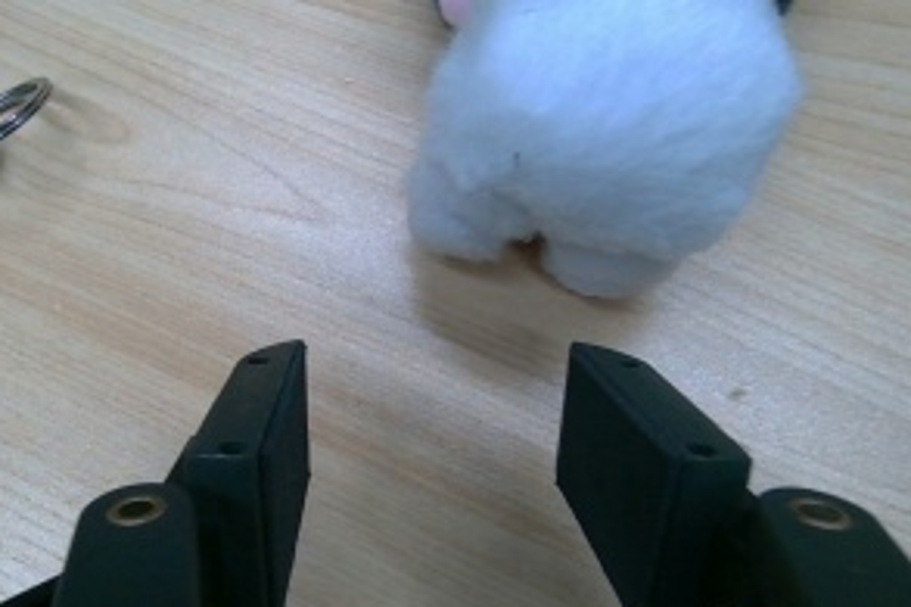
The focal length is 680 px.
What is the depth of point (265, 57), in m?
0.151
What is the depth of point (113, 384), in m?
0.130
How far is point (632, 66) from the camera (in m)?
0.084
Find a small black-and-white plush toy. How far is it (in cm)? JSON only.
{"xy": [604, 122], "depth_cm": 8.6}
